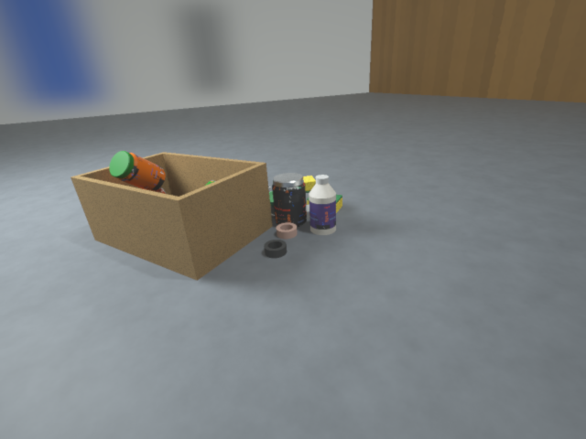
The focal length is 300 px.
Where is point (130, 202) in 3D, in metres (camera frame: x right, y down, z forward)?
(-0.328, -0.034, 0.612)

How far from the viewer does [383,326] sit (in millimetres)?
461

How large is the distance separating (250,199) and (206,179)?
0.21 meters

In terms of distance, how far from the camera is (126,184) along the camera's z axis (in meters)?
0.81

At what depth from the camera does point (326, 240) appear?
71.1 centimetres

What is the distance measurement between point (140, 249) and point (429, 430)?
61.5cm

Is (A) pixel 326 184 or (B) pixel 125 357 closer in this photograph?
(B) pixel 125 357

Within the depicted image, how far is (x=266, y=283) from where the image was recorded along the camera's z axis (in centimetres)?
57.6

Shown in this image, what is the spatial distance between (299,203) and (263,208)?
9.2 cm

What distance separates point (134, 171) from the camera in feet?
2.32

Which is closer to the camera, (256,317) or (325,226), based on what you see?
(256,317)

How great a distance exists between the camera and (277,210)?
76.5 cm

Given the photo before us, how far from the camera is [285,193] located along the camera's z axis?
28.82 inches

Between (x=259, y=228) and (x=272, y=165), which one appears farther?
(x=272, y=165)

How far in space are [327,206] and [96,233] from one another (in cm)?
58.0

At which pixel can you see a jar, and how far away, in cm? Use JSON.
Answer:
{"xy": [136, 171], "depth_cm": 71.1}

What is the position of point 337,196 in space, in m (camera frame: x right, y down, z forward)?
(0.127, -0.067, 0.866)

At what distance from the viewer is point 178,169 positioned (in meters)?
0.88
